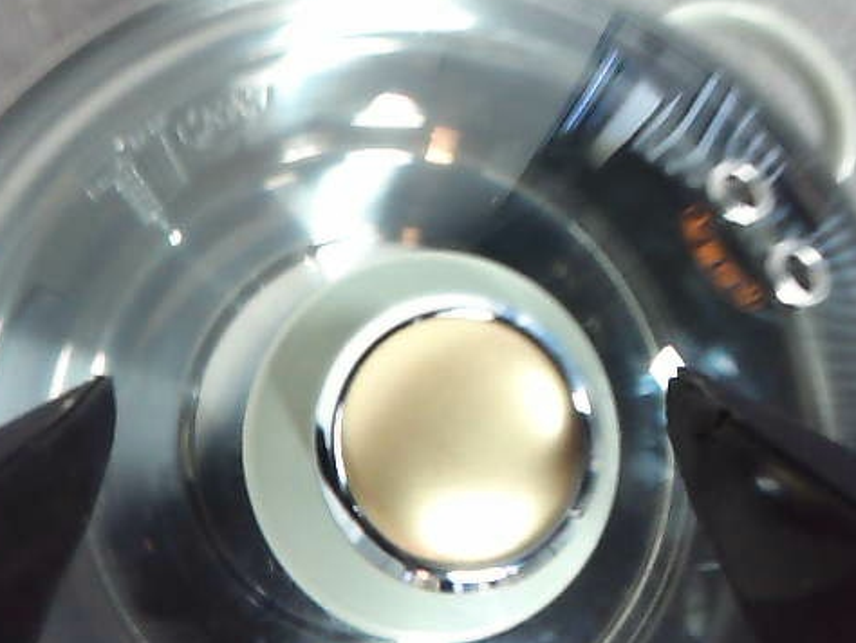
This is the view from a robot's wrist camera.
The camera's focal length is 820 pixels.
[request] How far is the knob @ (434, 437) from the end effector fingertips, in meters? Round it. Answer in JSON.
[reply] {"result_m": 0.01}
